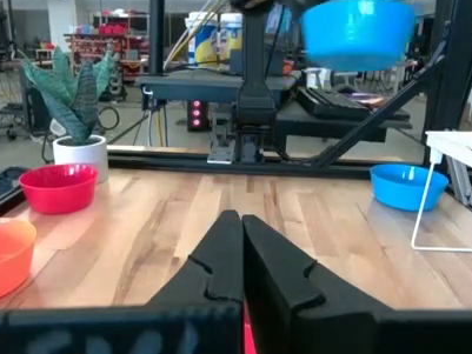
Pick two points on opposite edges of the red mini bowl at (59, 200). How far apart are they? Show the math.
True span ≈ 8.8 cm
Opposite edges: (22, 189), (94, 189)
Apparent span = 94 − 22 = 72 px
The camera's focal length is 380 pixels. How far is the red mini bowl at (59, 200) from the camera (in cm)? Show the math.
Depth = focal length × true span / apparent span = 380 × 8.8 / 72 = 46.4 cm
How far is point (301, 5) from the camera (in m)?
0.449
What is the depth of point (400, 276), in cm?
36.4
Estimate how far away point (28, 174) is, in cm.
53.1
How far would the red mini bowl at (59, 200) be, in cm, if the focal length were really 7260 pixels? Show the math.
Depth = focal length × true span / apparent span = 7260 × 8.8 / 72 = 887.3 cm
